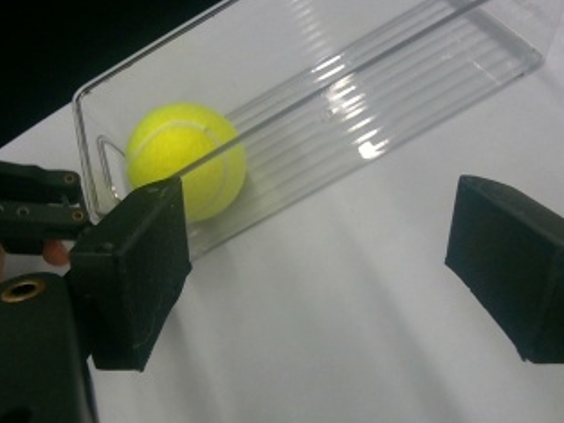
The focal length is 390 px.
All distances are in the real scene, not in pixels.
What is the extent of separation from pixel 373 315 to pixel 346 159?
0.314 feet

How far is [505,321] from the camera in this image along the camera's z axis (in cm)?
8.2

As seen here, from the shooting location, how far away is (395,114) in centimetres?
24.3

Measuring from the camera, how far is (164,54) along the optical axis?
1.142 ft

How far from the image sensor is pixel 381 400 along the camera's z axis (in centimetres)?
17.9

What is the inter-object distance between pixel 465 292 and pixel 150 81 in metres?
0.29

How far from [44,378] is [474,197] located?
0.09m

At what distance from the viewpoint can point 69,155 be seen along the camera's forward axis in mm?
326

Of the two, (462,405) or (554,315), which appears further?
(462,405)

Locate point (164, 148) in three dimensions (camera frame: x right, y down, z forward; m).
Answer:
(-0.060, -0.032, 0.203)

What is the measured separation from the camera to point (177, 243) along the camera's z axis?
9.5 centimetres

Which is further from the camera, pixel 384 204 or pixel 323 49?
pixel 323 49

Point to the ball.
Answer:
(184, 161)

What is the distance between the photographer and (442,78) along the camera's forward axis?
0.24 metres

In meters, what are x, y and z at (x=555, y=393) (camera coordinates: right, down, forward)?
(0.114, 0.076, 0.159)

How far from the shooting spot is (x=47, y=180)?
195 mm

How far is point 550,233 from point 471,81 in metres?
0.20

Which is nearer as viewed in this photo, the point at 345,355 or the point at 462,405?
the point at 462,405
